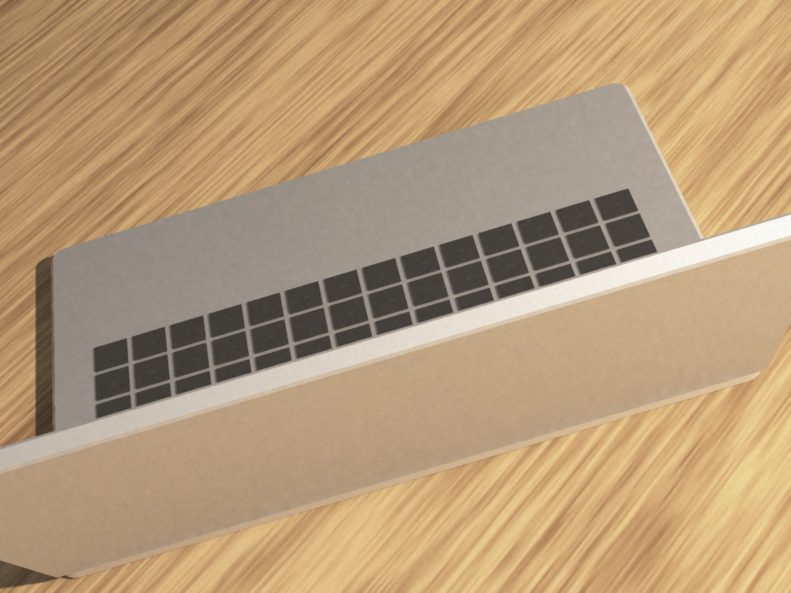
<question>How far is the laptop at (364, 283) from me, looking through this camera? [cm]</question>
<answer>73.0 cm</answer>
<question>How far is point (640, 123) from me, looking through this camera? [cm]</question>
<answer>76.4 cm</answer>
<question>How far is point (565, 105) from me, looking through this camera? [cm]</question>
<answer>78.9 cm</answer>
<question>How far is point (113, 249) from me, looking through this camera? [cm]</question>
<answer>79.2 cm</answer>
